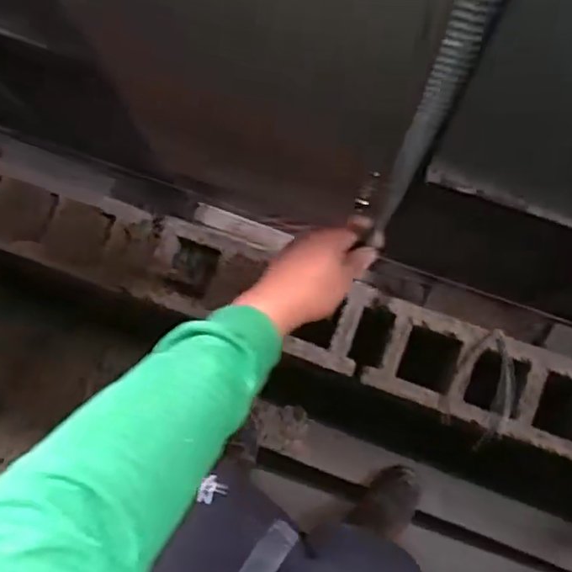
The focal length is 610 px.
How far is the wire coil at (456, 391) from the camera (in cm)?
94.0
